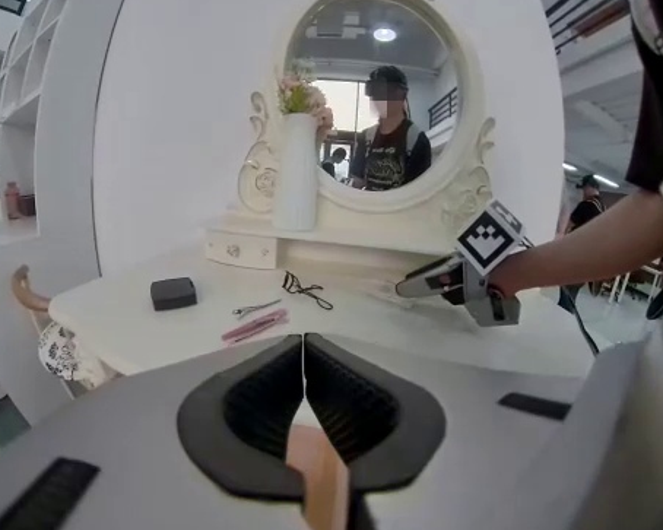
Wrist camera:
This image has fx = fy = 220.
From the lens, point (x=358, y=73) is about 43.4cm away.
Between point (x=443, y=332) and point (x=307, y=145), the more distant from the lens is point (x=307, y=145).
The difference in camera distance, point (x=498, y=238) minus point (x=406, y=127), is -24.0cm.
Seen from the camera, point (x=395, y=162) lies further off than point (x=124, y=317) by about 28.1cm.
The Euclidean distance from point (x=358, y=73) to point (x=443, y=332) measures 59.8cm.
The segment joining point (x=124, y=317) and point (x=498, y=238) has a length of 49.1cm.
